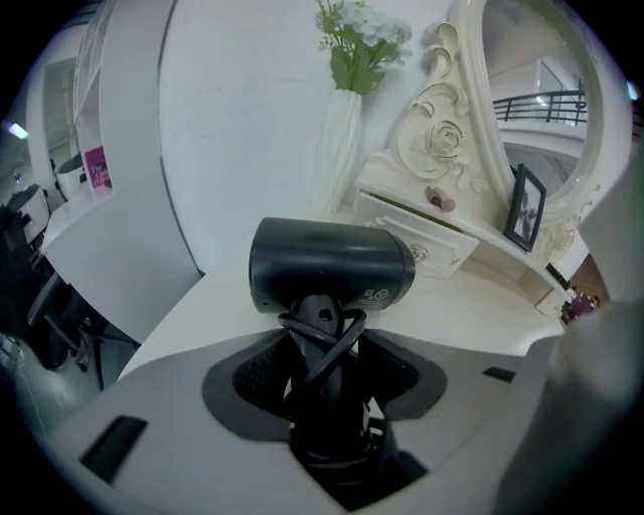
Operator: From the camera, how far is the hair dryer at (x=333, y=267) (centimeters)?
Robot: 10.0 cm.
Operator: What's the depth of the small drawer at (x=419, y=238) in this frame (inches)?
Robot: 6.4 in.
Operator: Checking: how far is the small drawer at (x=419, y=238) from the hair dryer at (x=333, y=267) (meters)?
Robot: 0.126 m.
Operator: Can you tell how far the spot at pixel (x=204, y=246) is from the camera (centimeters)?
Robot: 67.0 cm.
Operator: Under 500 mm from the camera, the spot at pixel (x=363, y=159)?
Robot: Yes.
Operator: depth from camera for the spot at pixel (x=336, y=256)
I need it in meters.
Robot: 0.100 m.
